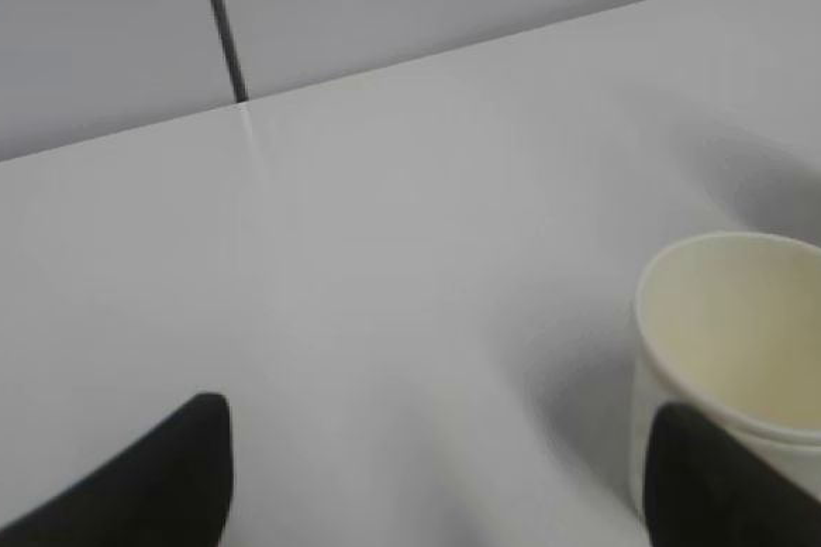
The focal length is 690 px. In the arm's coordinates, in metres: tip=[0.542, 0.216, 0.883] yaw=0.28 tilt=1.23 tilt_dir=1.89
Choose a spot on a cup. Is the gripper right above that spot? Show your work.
Cup: pixel (763, 355)
Going straight down, the gripper lands: below the image
Offset right in the image ~ 0.093 m
Offset up in the image ~ 0.070 m
Image right, in the arm's axes = (cos(yaw), sin(yaw)) = (cos(0.28), sin(0.28)) = (0.961, 0.276)
Image up, in the arm's axes = (-sin(yaw), cos(yaw)) = (-0.276, 0.961)
Move = offset right * image right + offset up * image up = 0.093 * (0.961, 0.276) + 0.070 * (-0.276, 0.961) = (0.070, 0.093) m
Target = tip + move = (0.542, 0.216) + (0.070, 0.093) = (0.612, 0.309) m
Distance to move = sqrt(0.070**2 + 0.093**2) = 0.116 m
Lined up (within 0.02 m)? 0.116 >= 0.02, so no
